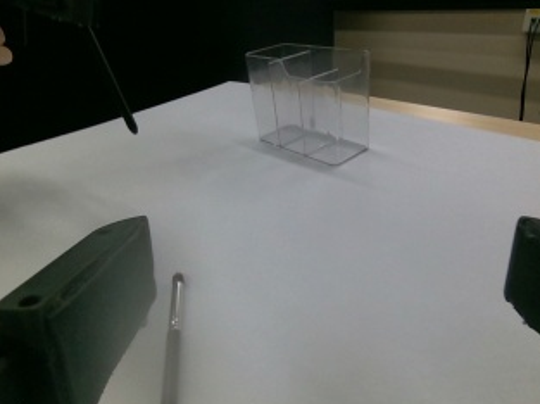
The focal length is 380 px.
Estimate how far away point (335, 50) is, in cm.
38.4
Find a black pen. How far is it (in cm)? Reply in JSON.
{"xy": [178, 280], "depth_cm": 25.1}
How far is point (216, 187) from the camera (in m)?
0.366
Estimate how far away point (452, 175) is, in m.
0.340
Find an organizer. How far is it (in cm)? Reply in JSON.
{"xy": [311, 80], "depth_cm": 34.4}
